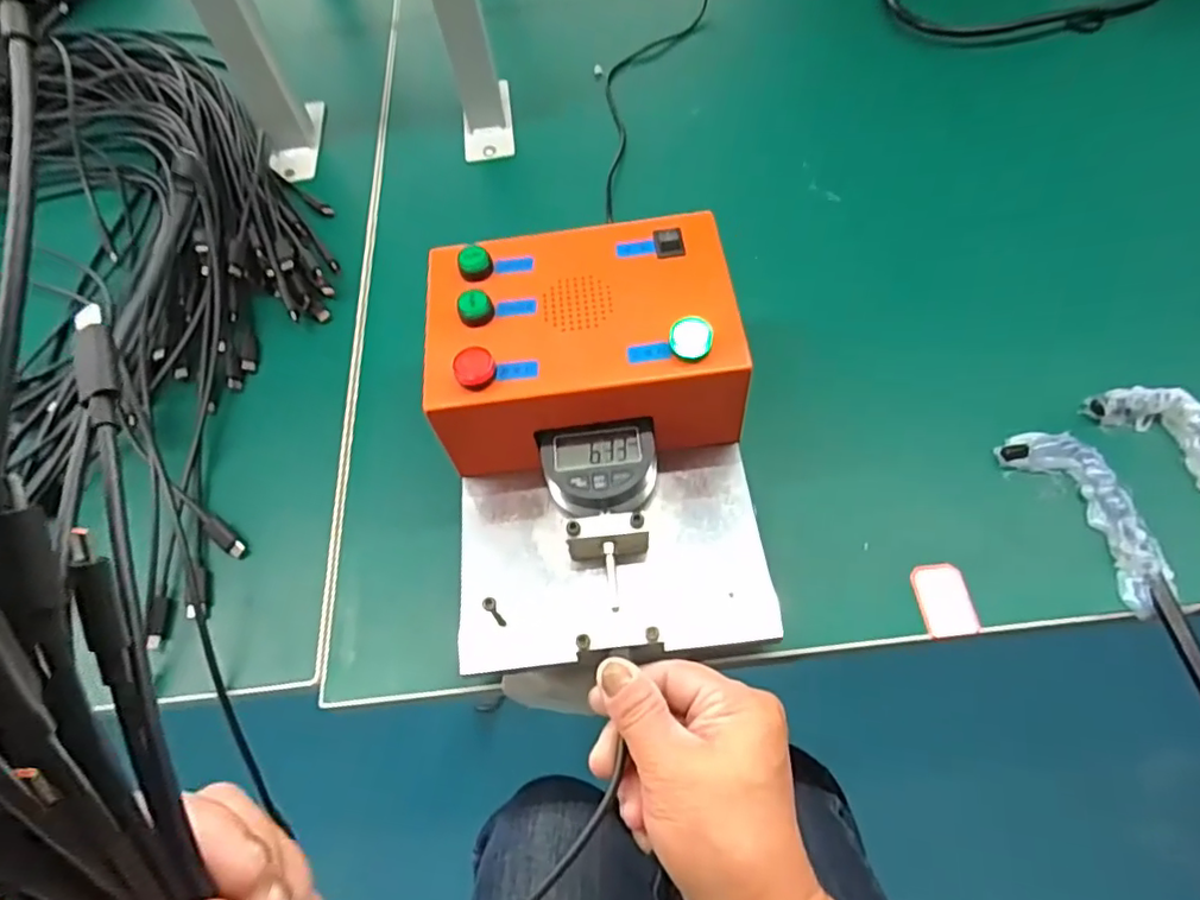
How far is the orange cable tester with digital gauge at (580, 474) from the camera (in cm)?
32.8
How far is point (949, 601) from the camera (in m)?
0.325
